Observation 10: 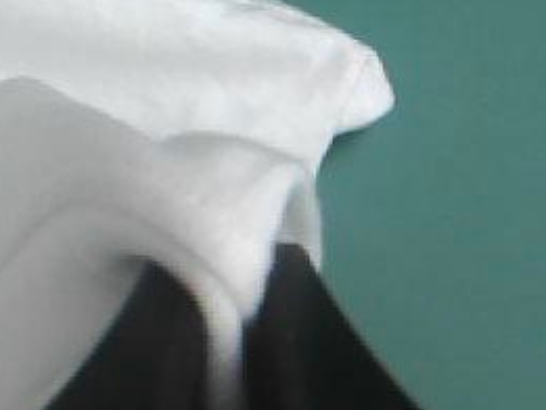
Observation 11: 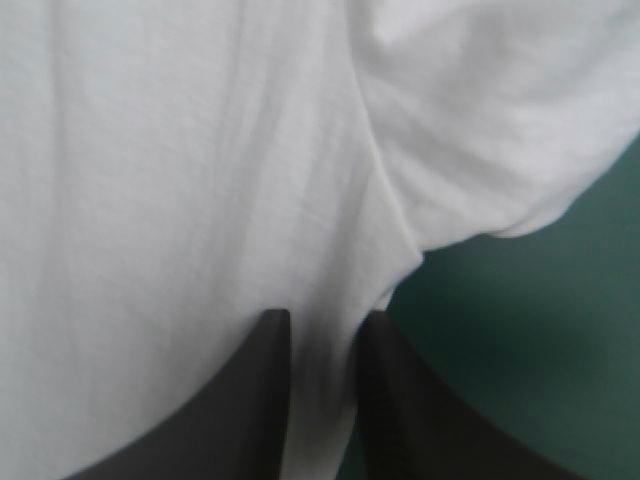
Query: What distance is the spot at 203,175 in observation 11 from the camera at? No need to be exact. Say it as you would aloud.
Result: Five inches
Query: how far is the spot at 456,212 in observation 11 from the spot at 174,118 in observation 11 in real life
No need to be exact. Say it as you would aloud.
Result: Three inches
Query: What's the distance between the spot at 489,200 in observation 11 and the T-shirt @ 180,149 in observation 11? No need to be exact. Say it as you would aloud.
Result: Three inches
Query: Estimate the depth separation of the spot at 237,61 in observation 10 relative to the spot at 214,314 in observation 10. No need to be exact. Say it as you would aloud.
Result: Five inches
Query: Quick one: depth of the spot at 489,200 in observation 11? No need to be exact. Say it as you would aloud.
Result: Four inches
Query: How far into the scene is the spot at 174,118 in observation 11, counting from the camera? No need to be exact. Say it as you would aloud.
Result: Five inches
